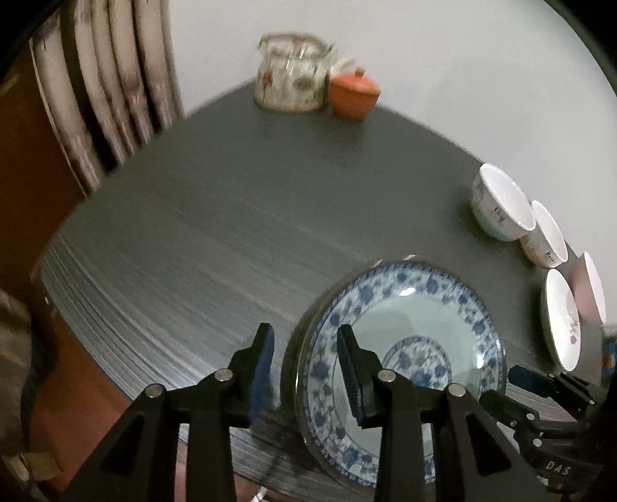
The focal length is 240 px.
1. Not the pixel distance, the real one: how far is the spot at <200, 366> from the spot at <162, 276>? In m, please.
about 0.078 m
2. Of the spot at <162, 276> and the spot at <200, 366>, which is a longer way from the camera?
the spot at <162, 276>
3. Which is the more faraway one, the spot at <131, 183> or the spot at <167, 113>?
the spot at <167, 113>
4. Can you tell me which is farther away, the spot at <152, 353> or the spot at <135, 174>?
the spot at <135, 174>
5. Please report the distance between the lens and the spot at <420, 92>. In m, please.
about 0.329 m
